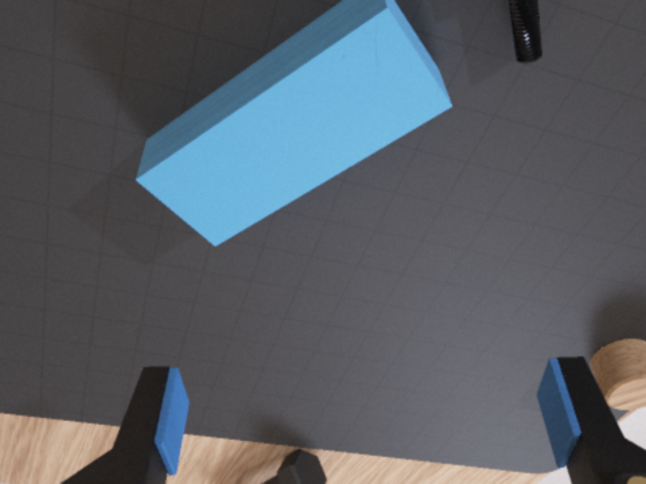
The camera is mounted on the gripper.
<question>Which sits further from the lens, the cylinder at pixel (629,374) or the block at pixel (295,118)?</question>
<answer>cylinder</answer>
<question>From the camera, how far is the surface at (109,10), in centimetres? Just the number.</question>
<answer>18</answer>
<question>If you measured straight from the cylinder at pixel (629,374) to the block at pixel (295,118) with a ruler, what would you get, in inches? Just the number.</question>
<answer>8</answer>
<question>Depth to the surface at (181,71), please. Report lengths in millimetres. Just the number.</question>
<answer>195</answer>
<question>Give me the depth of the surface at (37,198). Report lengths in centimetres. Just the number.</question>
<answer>23</answer>
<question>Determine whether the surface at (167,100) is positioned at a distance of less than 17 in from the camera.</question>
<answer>Yes.</answer>
